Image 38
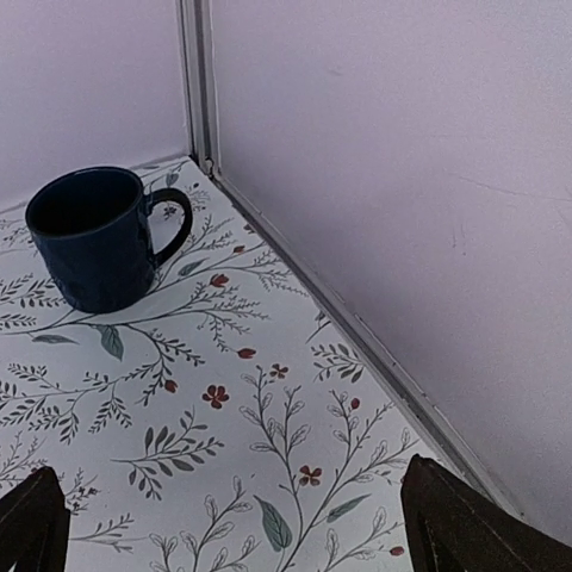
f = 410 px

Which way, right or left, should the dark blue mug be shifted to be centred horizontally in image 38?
right
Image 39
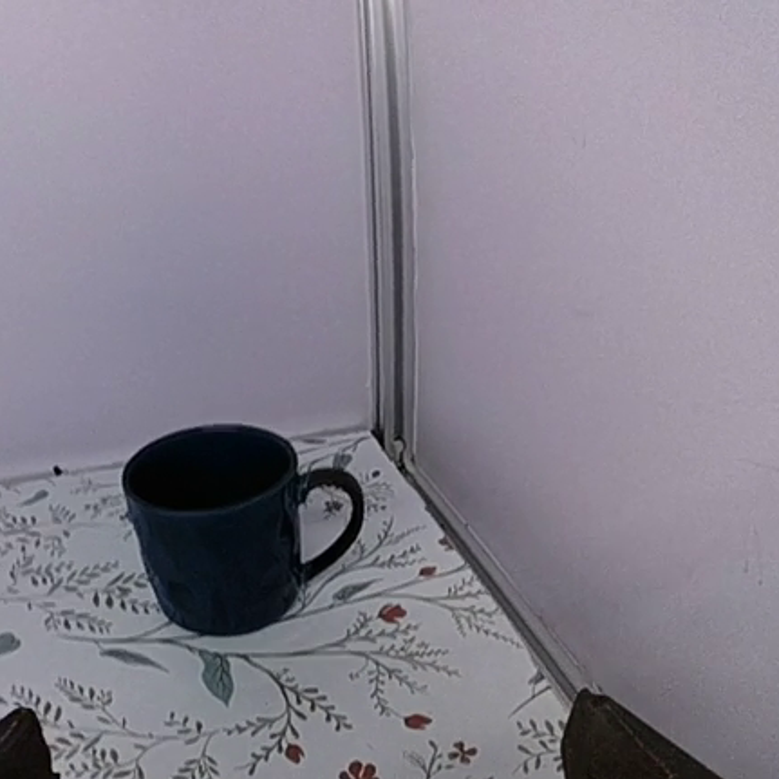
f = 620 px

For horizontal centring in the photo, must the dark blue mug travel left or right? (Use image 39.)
right
